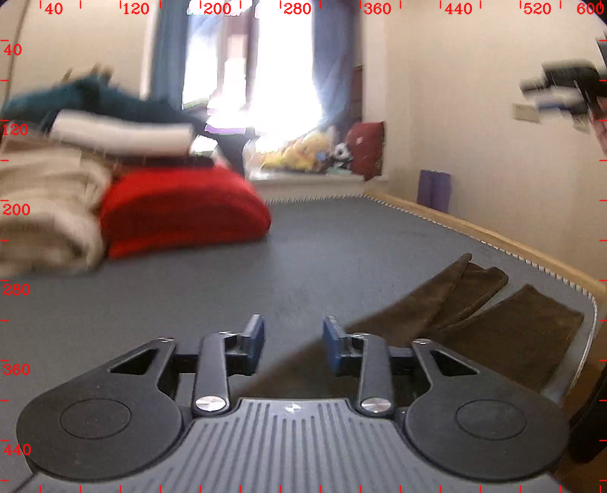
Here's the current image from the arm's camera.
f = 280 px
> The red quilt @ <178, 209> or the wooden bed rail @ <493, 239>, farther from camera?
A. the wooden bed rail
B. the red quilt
A.
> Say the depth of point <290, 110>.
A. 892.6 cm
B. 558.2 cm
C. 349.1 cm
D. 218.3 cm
D.
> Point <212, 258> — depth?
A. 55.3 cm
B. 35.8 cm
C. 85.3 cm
C.
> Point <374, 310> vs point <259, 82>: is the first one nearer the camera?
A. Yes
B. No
A.
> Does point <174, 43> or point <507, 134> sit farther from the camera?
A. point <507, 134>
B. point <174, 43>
B.
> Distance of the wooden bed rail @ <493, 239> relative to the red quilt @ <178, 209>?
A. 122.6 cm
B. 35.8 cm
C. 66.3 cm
A.
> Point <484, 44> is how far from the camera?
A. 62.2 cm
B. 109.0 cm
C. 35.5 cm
B.
